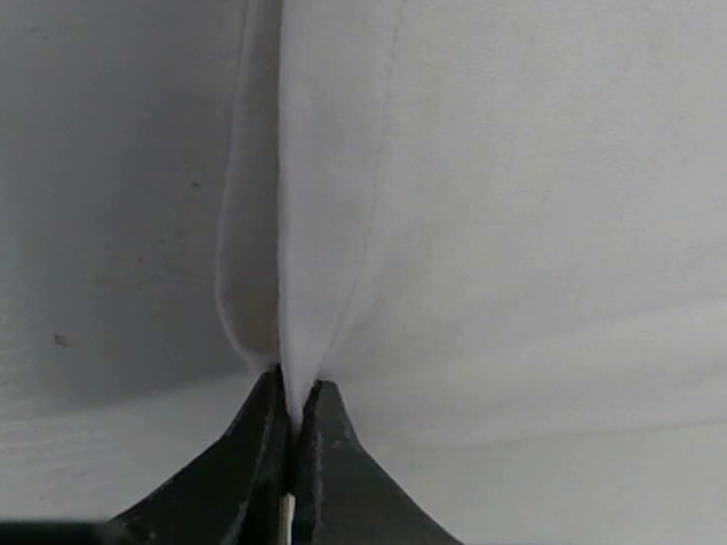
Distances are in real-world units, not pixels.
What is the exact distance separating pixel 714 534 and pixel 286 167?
197 millimetres

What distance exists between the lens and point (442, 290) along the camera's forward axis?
0.157 meters

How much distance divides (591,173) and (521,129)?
0.020 metres

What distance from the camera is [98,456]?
15.5 centimetres

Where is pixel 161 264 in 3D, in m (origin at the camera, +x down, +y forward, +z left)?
(-0.001, 0.139, 0.036)

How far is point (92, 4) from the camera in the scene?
0.376 feet

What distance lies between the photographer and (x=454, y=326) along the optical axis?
0.162 metres

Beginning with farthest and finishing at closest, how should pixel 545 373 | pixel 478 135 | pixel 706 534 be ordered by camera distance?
pixel 706 534, pixel 545 373, pixel 478 135

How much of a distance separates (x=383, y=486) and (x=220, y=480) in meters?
0.019

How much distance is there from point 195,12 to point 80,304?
0.179 ft

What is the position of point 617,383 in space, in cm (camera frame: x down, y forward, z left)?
(2.7, 19.0, -6.2)

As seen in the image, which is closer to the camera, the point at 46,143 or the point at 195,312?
the point at 46,143

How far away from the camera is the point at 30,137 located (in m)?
0.121

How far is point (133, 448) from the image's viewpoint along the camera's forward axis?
6.16 inches

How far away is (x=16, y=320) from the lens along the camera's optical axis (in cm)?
13.4

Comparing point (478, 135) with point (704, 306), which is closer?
point (478, 135)

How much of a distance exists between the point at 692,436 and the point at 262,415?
0.488 ft

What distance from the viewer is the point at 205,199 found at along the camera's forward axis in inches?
5.34

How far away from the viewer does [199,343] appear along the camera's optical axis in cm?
15.0

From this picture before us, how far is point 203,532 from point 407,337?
0.089m

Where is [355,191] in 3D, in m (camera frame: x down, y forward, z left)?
(-0.015, 0.142, 0.002)

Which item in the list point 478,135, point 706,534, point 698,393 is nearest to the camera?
point 478,135

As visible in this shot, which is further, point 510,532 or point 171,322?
point 510,532
